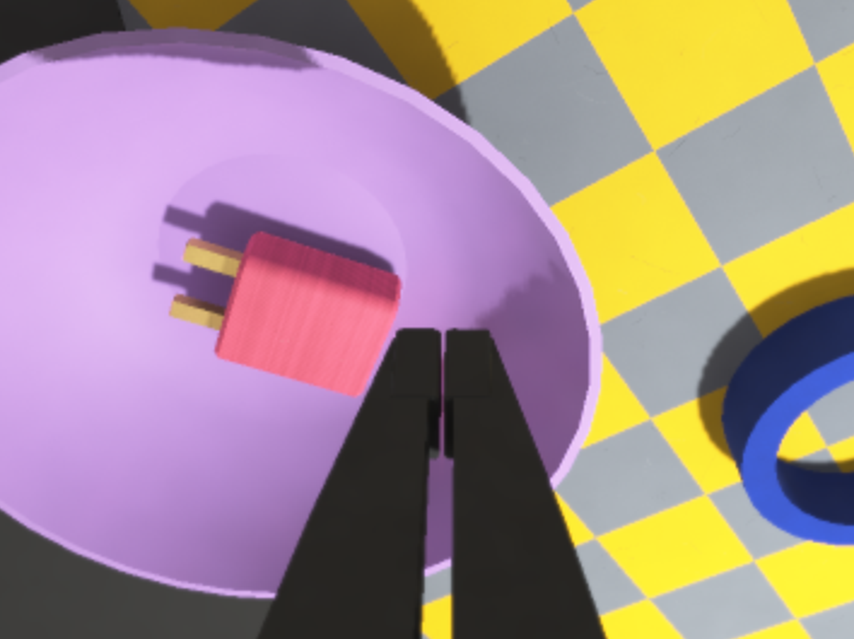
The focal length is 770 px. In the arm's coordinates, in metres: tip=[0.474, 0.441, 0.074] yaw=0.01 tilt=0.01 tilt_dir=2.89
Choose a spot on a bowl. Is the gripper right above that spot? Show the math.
Bowl: at (85, 268)
Where the gripper would land: (451, 167)
Offset right in the picture ≈ -0.112 m
Offset up in the picture ≈ -0.040 m
Picture right, in the arm's axes = (cos(yaw), sin(yaw)) = (cos(0.01), sin(0.01)) = (1.000, 0.010)
Picture up, in the arm's axes = (-sin(yaw), cos(yaw)) = (-0.010, 1.000)
Move = offset right × picture right + offset up × picture up = -0.112 × (1.000, 0.010) + (-0.040) × (-0.010, 1.000) = (-0.112, -0.041) m
Target = tip + move = (0.474, 0.441) + (-0.112, -0.041) = (0.362, 0.400) m
Length of the move = √((-0.112)² + (-0.041)²) = 0.119 m
Lined up (within 0.02 m)? 0.119 ≥ 0.02, so no
